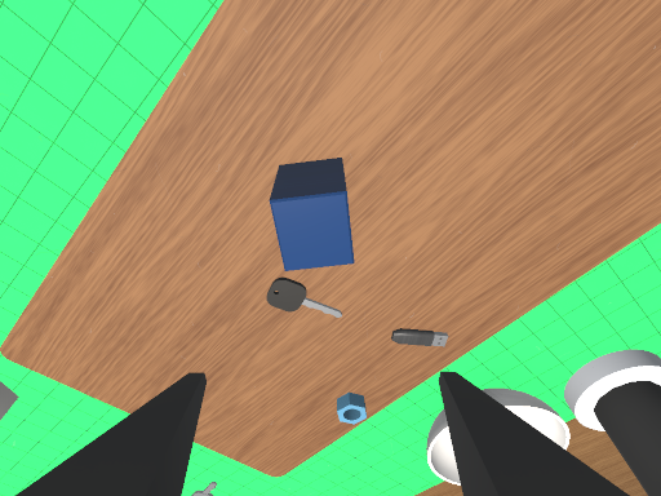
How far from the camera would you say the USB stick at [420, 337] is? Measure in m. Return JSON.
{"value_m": 0.316}
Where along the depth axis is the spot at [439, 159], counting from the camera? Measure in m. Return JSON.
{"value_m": 0.245}
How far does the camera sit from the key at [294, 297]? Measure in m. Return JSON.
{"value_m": 0.296}
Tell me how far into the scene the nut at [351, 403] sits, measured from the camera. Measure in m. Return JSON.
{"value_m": 0.350}
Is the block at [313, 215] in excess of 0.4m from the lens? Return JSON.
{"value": false}
